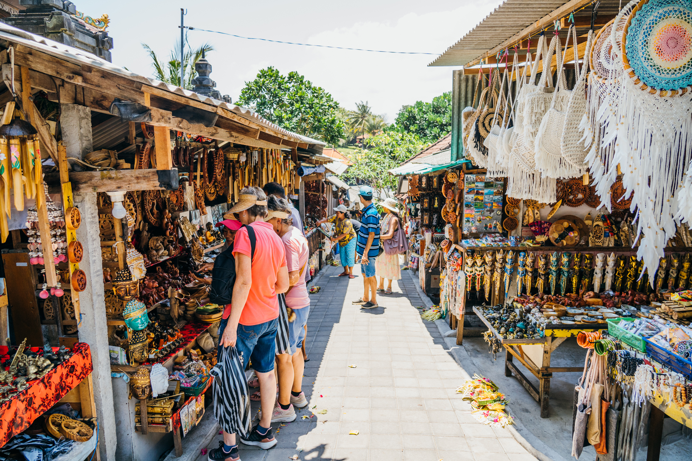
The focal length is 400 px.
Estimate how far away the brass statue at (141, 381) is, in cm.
292.2
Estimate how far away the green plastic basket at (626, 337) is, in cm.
301.6
